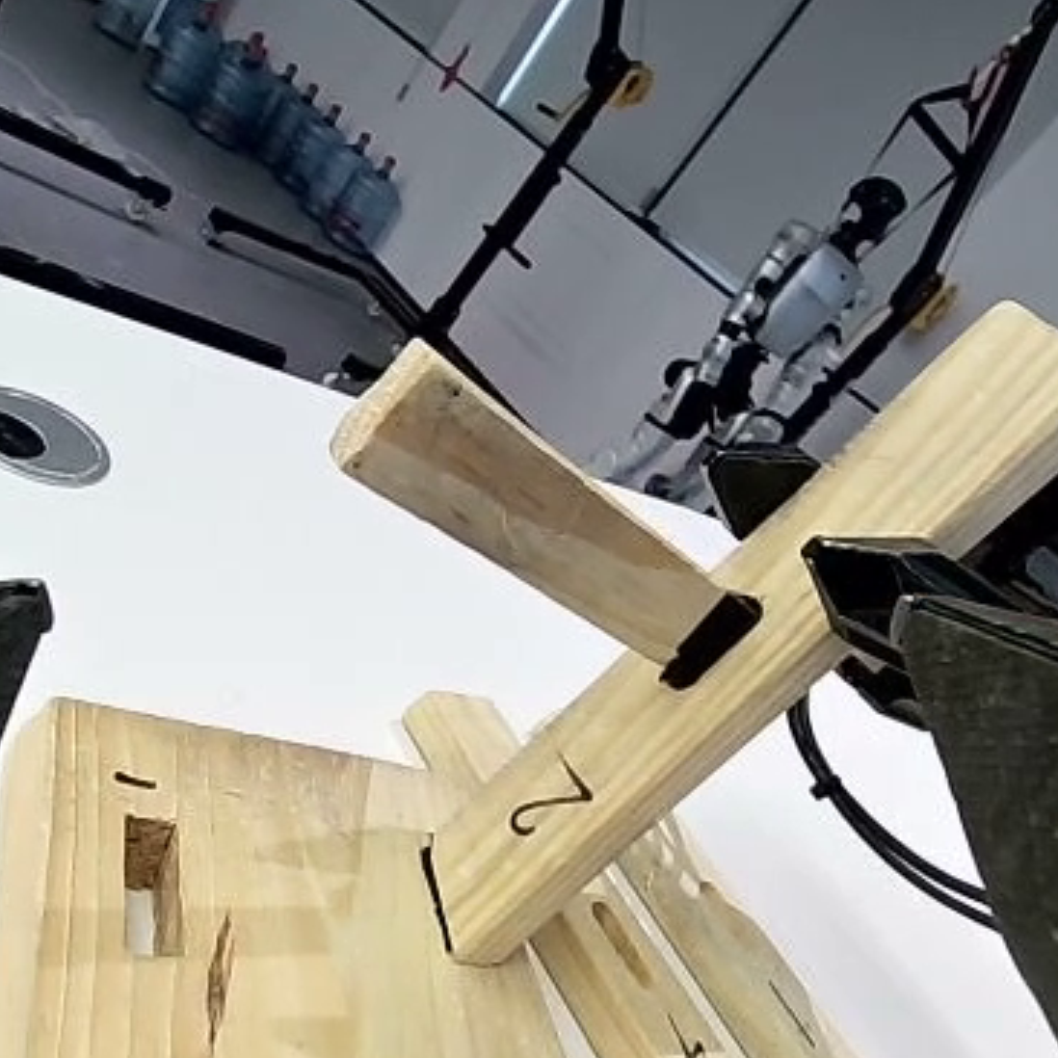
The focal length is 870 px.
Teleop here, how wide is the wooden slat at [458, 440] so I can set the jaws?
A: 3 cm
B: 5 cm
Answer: A
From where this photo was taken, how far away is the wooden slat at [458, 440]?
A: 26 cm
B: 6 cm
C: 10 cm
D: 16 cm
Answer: D
